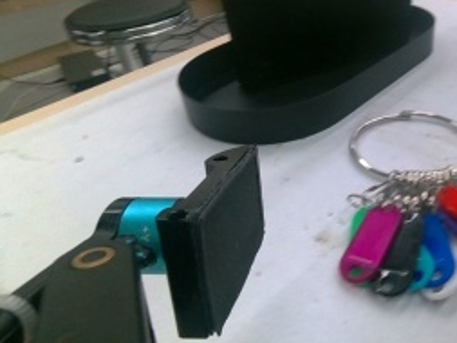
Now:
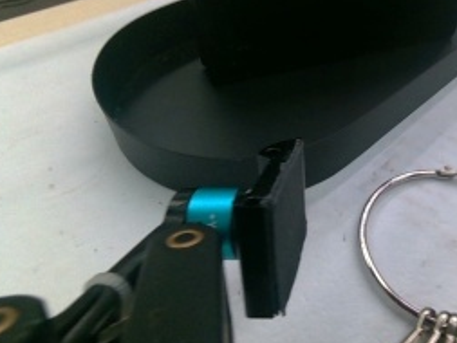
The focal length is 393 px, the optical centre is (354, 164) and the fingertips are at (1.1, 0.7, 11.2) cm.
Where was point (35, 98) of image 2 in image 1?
[136, 113]
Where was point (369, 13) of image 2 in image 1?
[342, 35]
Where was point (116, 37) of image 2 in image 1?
[188, 64]
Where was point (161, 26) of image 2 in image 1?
[215, 59]
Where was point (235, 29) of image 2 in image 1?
[261, 52]
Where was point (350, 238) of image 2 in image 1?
[345, 152]
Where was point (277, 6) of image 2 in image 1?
[284, 35]
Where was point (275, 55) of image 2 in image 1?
[286, 68]
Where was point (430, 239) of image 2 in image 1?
[397, 147]
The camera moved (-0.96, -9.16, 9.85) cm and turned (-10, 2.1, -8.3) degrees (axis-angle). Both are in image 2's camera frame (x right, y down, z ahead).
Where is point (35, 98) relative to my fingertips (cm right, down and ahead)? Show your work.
Same point in image 1: (136, 113)
Lens distortion: small
Corrected for the turn = (136, 113) rotated by (10, -2.1, 8.3) degrees = (121, 4)
Disparity in y = 4 - 98 = -94 px
Pixels from centre = 4 - 164 = -160 px
Depth = (focal length · move down - pixels from centre · move ahead) / disparity = (393 · (-9.16) - (-160) · 9.85) / (-94) = (-3599.88 - (-1576)) / (-94) = -2023.88 / (-94) = 21.5 cm
Right of the camera ≈ -17.7 cm
Down from the camera ≈ -3.7 cm
Offset = (right, down, depth) - fingertips = (-17.7, -3.7, 21.5) - (1.1, 0.7, 11.2) = (-18.8, -4.4, 10.3) cm
If I closed now, would that point be between the fingertips? no
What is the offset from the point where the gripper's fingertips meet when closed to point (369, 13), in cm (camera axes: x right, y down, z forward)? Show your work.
Same point in image 1: (342, 35)
Lens distortion: small
Corrected for the turn = (342, 35) rotated by (10, -2.1, 8.3) degrees = (352, -48)
Disparity in y = -48 - 13 = -61 px
Pixels from centre = -48 - 164 = -212 px
Depth = (focal length · move down - pixels from centre · move ahead) / disparity = (393 · (-9.16) - (-212) · 9.85) / (-61) = (-3599.88 - (-2088.2)) / (-61) = -1511.68 / (-61) = 24.8 cm
Right of the camera = (x - centre x) · depth / focal length = (369 - 354) · 24.8 / 393 = 0.9 cm
Down from the camera = (y - centre y) · depth / focal length = (13 - 164) · 24.8 / 393 = -9.5 cm
Offset = (right, down, depth) - fingertips = (0.9, -9.5, 24.8) - (1.1, 0.7, 11.2) = (-0.2, -10.2, 13.6) cm
If I closed now, would that point be between the fingertips? no
